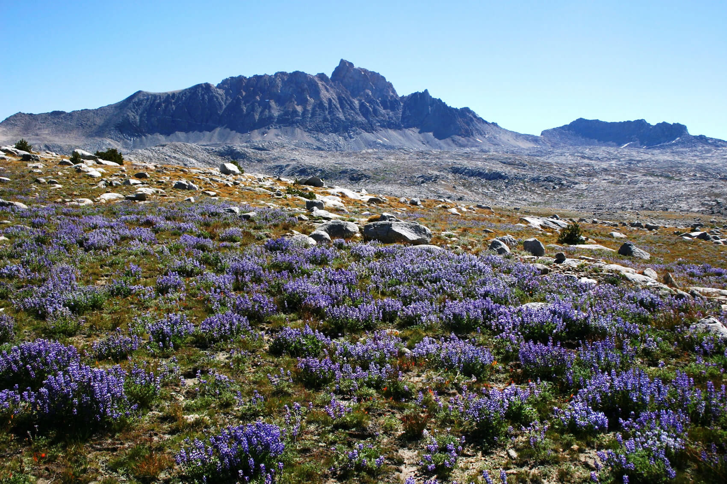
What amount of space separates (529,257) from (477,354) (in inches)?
394

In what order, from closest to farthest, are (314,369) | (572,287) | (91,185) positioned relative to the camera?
1. (314,369)
2. (572,287)
3. (91,185)

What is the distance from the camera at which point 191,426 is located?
4887 mm

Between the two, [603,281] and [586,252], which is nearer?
[603,281]

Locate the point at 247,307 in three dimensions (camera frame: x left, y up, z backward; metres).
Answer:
(2.62, -1.49, -8.19)

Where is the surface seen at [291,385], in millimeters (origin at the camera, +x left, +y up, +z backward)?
(1154, -2315, -5848)

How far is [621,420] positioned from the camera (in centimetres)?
448

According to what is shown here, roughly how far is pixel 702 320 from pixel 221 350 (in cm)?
951

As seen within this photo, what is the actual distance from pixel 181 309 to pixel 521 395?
717 centimetres

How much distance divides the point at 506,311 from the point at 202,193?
2447 centimetres

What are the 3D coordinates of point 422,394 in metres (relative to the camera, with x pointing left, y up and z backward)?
(-0.93, -2.39, -5.67)

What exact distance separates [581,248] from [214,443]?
2328 cm

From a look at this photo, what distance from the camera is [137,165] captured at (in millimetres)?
37875

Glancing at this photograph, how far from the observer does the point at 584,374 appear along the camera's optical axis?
5.75 m

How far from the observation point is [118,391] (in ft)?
16.0

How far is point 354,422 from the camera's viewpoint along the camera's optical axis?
5.06 meters

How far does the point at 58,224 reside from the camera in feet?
46.1

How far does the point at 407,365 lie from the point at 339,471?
2.42 m

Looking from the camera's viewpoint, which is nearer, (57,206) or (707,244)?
(57,206)

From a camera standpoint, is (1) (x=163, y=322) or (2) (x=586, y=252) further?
(2) (x=586, y=252)

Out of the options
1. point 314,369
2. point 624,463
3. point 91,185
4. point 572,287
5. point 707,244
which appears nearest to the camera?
point 624,463

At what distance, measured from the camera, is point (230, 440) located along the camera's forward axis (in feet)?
14.4

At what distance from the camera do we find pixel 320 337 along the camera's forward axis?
23.1 ft
